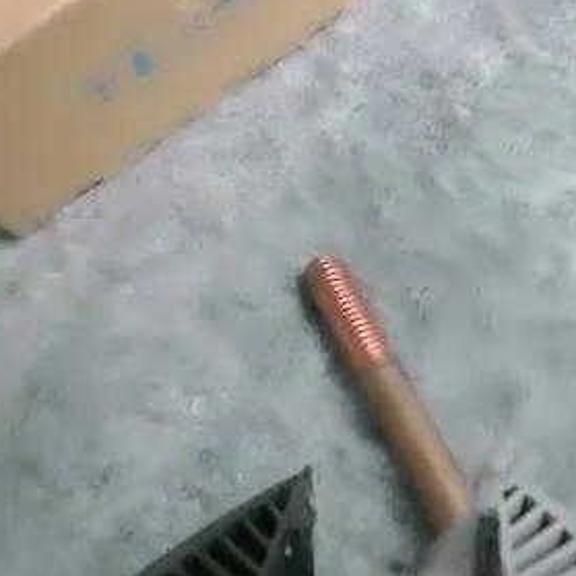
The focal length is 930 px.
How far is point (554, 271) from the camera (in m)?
0.20
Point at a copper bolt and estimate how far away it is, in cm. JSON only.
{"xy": [385, 395], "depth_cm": 18.8}
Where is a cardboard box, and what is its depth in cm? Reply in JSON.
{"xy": [120, 44], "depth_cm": 19.0}
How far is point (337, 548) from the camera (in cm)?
18.4
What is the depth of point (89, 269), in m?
0.21
